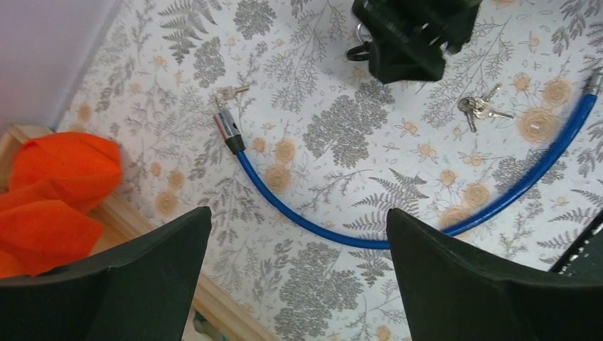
**Question:** how far is the key at x=229, y=91 off the gripper centerline, left or right?
Options: 10 cm right | 10 cm left
**Answer:** 10 cm left

**Question:** how far is the key at x=229, y=91 in front of gripper along the direction its pointing
Options: 7 cm | 29 cm | 14 cm
**Answer:** 29 cm

